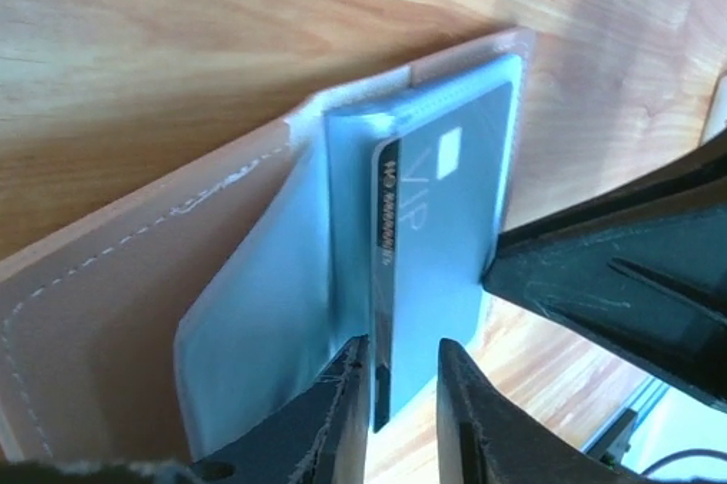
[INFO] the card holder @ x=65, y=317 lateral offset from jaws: left by 0.054 m
